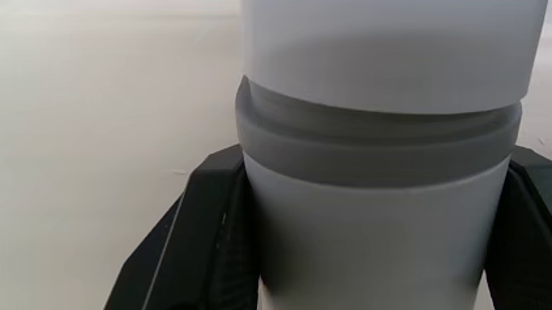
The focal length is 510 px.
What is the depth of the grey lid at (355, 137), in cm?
7.1
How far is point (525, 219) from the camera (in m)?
0.073
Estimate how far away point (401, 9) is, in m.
0.059
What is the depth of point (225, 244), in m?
0.067
